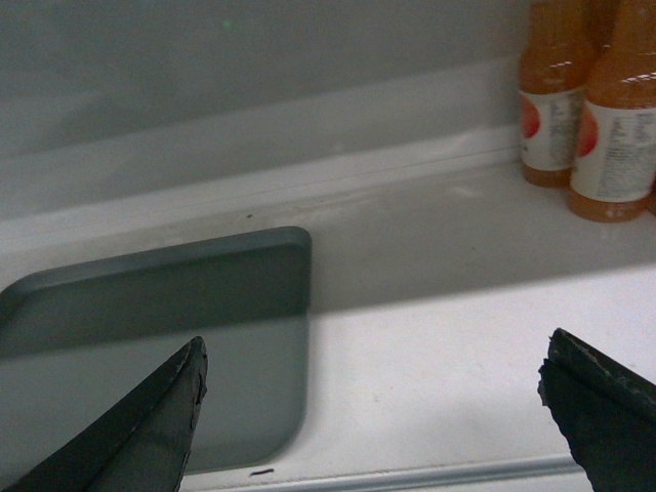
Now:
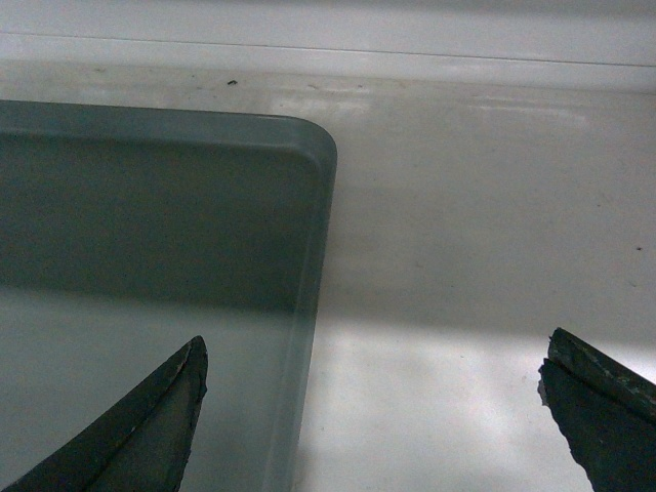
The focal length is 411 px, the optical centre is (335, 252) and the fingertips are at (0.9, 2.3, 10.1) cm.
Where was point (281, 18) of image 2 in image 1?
[272, 175]
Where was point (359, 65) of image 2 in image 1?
[320, 189]
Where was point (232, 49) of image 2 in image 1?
[246, 198]
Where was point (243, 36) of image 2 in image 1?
[252, 189]
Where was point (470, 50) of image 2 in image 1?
[390, 166]
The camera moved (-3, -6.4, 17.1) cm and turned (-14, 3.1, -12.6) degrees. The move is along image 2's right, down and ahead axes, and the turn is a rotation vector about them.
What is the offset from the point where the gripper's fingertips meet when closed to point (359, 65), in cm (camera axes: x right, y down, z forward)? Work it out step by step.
Same point in image 1: (320, 189)
Lens distortion: small
With the camera's turn undone = (320, 189) rotated by (14, -3.1, 12.6) degrees = (323, 76)
Disparity in x = 323 - 359 = -36 px
Pixels from centre = 323 - 335 = -12 px
Depth = (focal length · move right - pixels from centre · move ahead) / disparity = (411 · (-3) - (-12) · 17.1) / (-36) = (-1233 - (-205.2)) / (-36) = -1027.8 / (-36) = 28.5 cm
Right of the camera = (x - centre x) · depth / focal length = (359 - 335) · 28.5 / 411 = 1.7 cm
Down from the camera = (y - centre y) · depth / focal length = (65 - 252) · 28.5 / 411 = -13.0 cm
From the fingertips = (right, down, depth) - fingertips = (1.7, -13.0, 28.5) - (0.9, 2.3, 10.1) = (0.8, -15.3, 18.4) cm
Would closing now pinch that exact spot? no
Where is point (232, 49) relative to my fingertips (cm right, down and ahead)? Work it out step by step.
Same point in image 1: (246, 198)
Lens distortion: small
With the camera's turn undone = (246, 198) rotated by (14, -3.1, 12.6) degrees = (242, 67)
Disparity in y = 67 - 49 = 18 px
Pixels from centre = 67 - 252 = -185 px
Depth = (focal length · move down - pixels from centre · move ahead) / disparity = (411 · (-6.4) - (-185) · 17.1) / 18 = (-2630.4 - (-3163.5)) / 18 = 533.1 / 18 = 29.6 cm
Right of the camera = (x - centre x) · depth / focal length = (232 - 335) · 29.6 / 411 = -7.4 cm
Down from the camera = (y - centre y) · depth / focal length = (49 - 252) · 29.6 / 411 = -14.6 cm
From the fingertips = (right, down, depth) - fingertips = (-7.4, -14.6, 29.6) - (0.9, 2.3, 10.1) = (-8.3, -16.9, 19.5) cm
Would closing now pinch that exact spot? no
